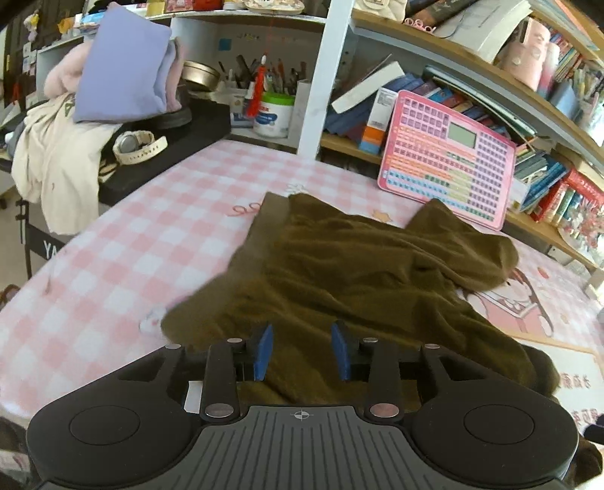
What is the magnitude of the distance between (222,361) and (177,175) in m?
0.395

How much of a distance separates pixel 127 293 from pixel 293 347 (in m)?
0.162

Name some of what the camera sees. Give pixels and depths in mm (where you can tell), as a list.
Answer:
- pink toy keyboard board [449, 158]: 484 mm
- white watch [138, 145]
- pink checked table mat [113, 256]: 249 mm
- crumpled olive-brown garment [351, 271]: 243 mm
- white tub [274, 113]: 563 mm

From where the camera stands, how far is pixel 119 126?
0.371 meters

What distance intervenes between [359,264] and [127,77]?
463 mm

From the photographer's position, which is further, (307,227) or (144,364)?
(307,227)

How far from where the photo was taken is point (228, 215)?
34.4cm

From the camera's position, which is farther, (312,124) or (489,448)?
(312,124)

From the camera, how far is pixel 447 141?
476 mm

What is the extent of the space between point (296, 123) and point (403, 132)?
238 millimetres

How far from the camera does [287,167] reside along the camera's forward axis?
49.1 centimetres

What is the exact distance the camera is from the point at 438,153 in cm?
48.3

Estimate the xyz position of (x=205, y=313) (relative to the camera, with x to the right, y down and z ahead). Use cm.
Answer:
(-7.1, 3.9, 19.2)

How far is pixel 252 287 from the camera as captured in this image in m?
0.221

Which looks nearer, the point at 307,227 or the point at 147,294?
the point at 147,294

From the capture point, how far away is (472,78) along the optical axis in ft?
1.514

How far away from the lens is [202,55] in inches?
24.94

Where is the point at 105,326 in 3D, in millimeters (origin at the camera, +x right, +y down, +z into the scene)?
(-168, 56, 191)
